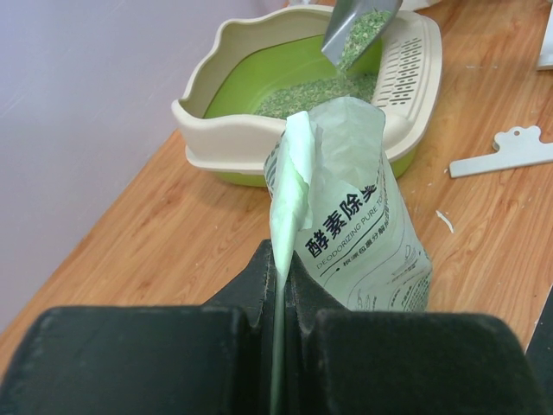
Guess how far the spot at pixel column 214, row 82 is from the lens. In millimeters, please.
565 millimeters

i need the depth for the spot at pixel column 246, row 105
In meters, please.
0.637 meters

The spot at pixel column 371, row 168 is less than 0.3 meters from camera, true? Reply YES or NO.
YES

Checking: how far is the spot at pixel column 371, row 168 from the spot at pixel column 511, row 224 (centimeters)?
25.9 centimeters

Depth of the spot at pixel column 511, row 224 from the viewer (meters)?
0.352 meters

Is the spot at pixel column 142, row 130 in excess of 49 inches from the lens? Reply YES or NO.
NO

